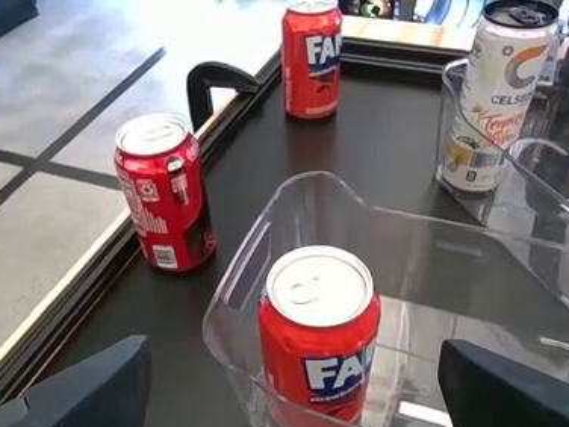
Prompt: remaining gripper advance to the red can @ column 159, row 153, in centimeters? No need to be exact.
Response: 26

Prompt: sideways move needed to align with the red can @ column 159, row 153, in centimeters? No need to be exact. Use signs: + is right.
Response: -8

